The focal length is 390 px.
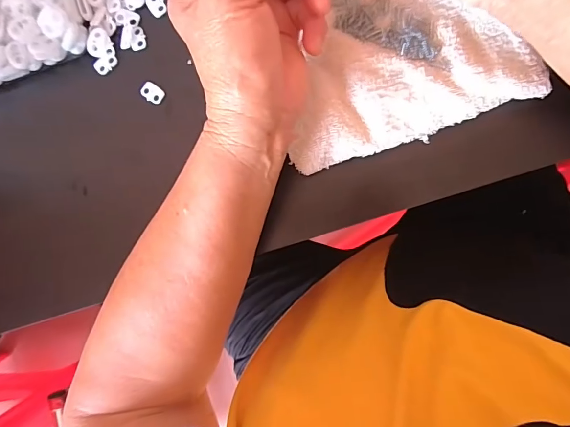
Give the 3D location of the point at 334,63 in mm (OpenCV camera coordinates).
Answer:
(37, -110, 273)

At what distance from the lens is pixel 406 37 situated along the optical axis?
260mm

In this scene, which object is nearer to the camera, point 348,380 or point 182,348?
point 348,380

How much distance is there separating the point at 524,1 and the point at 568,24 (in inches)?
1.01

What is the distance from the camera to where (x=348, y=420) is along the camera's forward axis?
0.676ft

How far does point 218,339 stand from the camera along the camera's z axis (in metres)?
0.276

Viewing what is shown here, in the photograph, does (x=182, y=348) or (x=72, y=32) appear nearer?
(x=182, y=348)

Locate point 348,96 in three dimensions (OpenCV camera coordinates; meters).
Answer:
(0.045, -0.084, 0.267)

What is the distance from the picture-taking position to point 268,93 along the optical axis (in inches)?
8.22

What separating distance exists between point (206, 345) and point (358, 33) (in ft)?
0.792

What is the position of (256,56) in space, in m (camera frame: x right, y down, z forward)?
(-0.015, -0.082, 0.198)

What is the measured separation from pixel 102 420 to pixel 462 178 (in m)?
0.290

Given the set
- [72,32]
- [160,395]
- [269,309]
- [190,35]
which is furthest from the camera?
[269,309]

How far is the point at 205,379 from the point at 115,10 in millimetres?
293

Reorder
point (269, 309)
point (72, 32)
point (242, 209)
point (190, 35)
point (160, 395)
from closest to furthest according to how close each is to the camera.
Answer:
point (190, 35)
point (242, 209)
point (160, 395)
point (72, 32)
point (269, 309)

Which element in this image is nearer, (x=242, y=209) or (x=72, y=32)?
(x=242, y=209)

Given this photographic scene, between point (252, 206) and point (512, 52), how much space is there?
0.202 metres

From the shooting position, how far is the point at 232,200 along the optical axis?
23.0 cm

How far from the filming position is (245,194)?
23.4 centimetres

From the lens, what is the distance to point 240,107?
0.684 ft

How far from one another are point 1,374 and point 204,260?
1.225 meters

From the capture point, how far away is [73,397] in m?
0.270

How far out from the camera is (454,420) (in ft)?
0.611
